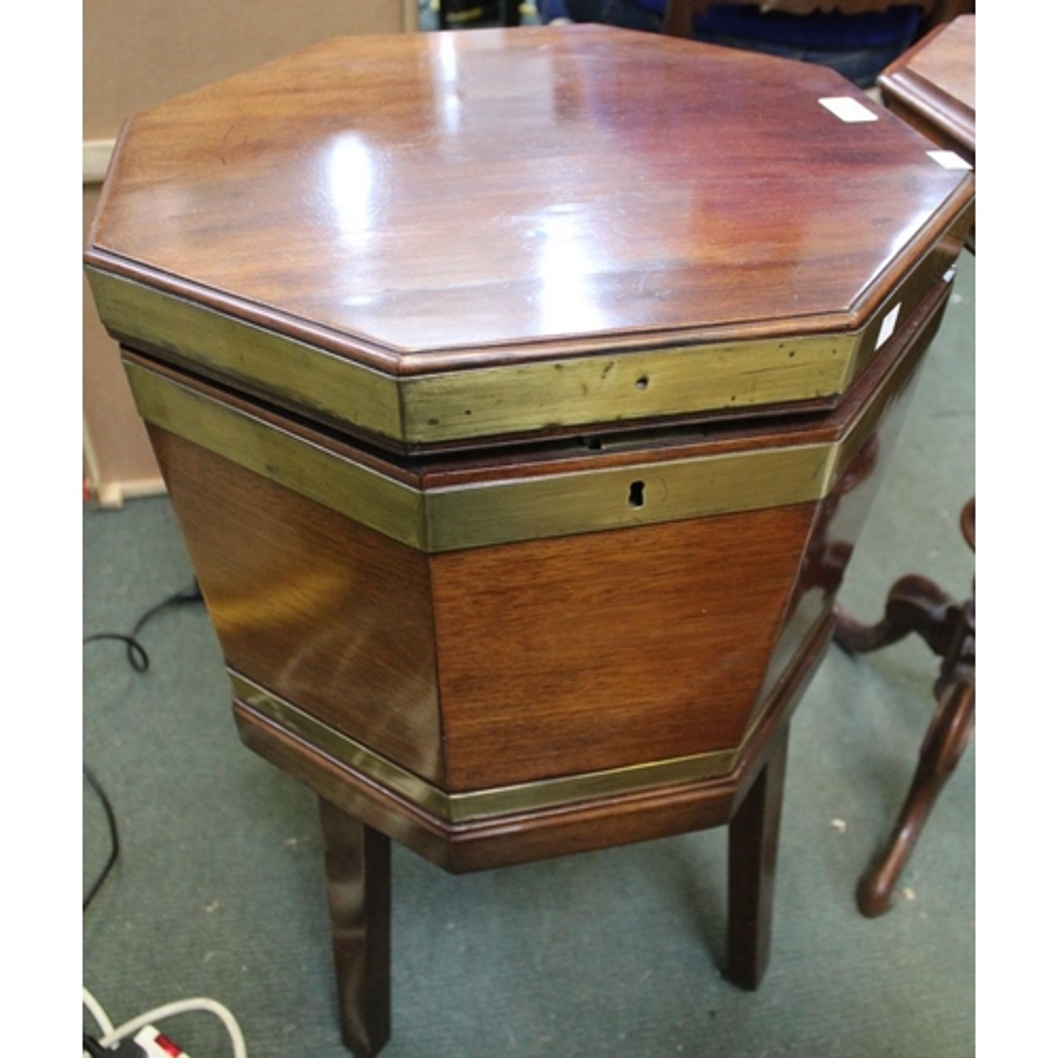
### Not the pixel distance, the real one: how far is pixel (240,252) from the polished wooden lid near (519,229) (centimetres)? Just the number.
14.7

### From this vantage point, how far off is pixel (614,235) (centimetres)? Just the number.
84.7

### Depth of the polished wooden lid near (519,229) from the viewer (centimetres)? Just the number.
85.3

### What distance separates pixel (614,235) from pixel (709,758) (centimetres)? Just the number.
31.4

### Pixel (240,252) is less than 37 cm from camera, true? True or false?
false

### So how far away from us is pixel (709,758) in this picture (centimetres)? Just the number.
94.7

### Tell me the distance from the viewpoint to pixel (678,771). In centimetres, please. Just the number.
94.6

